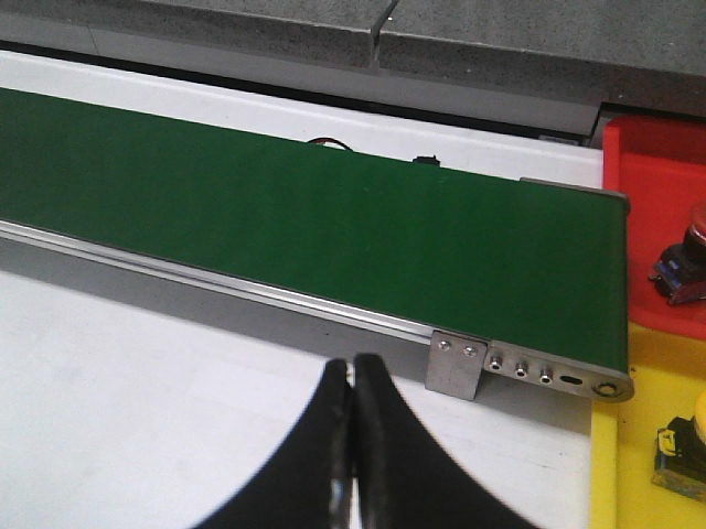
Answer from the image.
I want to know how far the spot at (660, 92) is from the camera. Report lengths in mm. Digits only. 478
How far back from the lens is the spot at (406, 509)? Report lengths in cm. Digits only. 6.3
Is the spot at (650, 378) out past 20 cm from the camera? Yes.
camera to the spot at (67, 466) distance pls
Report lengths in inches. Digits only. 13.7
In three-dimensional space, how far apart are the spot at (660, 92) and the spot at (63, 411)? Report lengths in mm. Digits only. 539
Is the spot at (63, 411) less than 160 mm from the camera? No.
